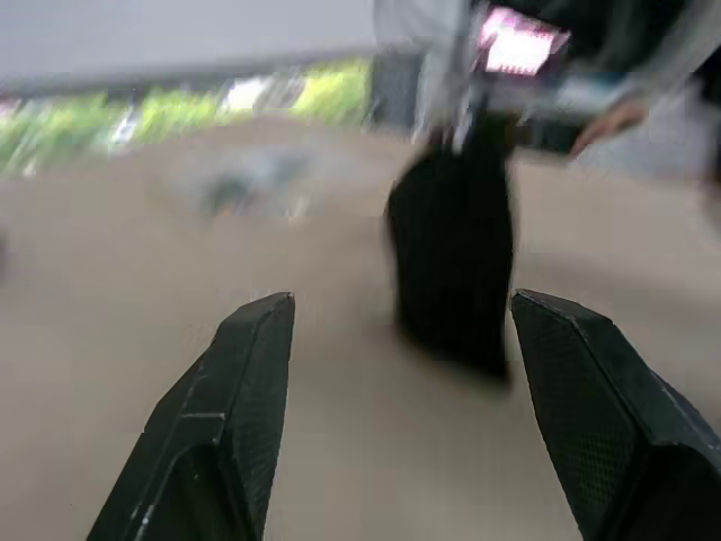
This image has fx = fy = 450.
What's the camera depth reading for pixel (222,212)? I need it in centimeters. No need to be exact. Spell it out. Forty-one centimetres.
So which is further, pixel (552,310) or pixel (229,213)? Pixel (229,213).
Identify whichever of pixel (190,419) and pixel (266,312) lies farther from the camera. Pixel (266,312).
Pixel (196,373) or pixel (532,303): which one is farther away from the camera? Pixel (532,303).
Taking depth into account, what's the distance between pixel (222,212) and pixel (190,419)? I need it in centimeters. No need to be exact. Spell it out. Thirty-seven centimetres.
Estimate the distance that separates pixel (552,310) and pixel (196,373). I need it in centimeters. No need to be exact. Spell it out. Six centimetres.
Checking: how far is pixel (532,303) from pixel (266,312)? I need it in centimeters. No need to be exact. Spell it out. Five centimetres.
